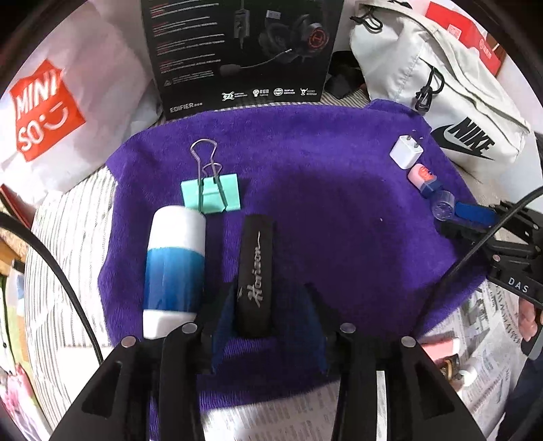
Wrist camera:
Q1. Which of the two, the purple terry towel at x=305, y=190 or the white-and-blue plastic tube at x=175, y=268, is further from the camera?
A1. the purple terry towel

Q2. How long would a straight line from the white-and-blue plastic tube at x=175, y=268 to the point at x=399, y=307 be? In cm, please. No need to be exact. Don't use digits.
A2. fifteen centimetres

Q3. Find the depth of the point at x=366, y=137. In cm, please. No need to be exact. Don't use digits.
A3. twenty centimetres

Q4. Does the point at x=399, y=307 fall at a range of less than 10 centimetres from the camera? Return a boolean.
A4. false

